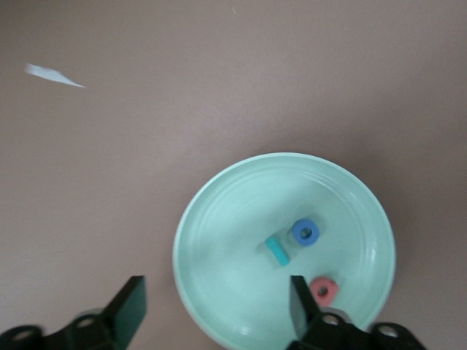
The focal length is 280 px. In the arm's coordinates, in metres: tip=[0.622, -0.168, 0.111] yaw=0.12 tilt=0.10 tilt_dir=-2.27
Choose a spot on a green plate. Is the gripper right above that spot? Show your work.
Green plate: pixel (220, 241)
Going straight down, the gripper lands at: (233, 225)
Error right in the picture ≈ -0.013 m
Error up in the picture ≈ -0.016 m
Picture right, in the arm's axes = (cos(yaw), sin(yaw)) = (cos(0.12), sin(0.12)) = (0.993, 0.120)
Picture up, in the arm's axes = (-sin(yaw), cos(yaw)) = (-0.120, 0.993)
Move = error right * picture right + error up * picture up = -0.013 * (0.993, 0.120) + (-0.016) * (-0.120, 0.993) = (-0.011, -0.017) m
Target = tip + move = (0.622, -0.168) + (-0.011, -0.017) = (0.611, -0.185) m
Length of the move = sqrt((-0.011)^2 + (-0.017)^2) = 0.02025 m
Lined up (within 0.02 m)? 0.02025 >= 0.02, so no
